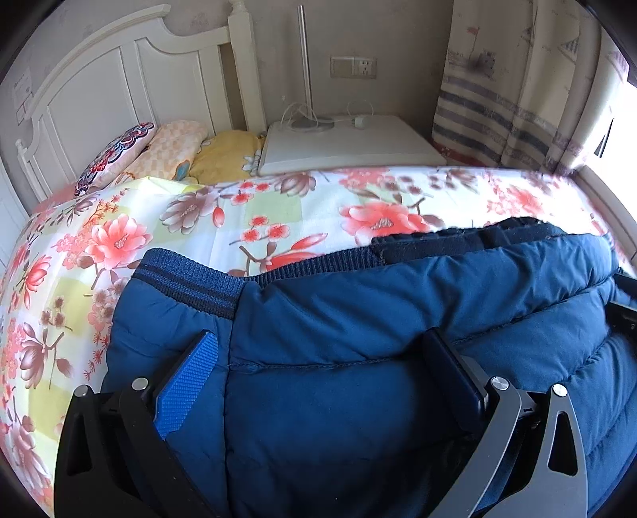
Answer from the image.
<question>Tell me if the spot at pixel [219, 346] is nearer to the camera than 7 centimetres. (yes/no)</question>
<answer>No</answer>
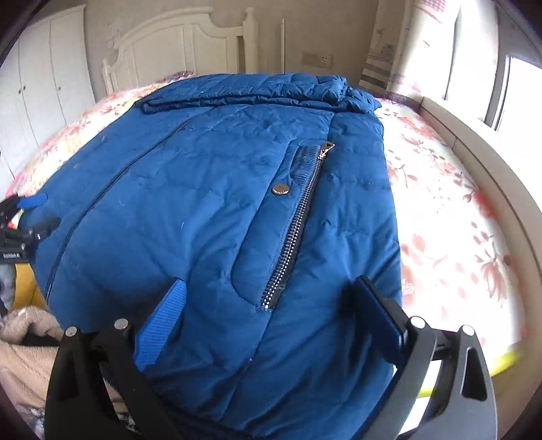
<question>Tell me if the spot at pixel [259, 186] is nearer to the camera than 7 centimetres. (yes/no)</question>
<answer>No</answer>
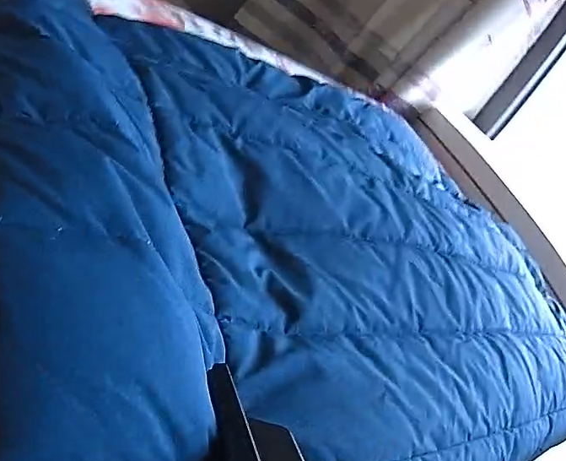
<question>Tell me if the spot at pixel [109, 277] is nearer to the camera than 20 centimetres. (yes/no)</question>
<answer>Yes</answer>
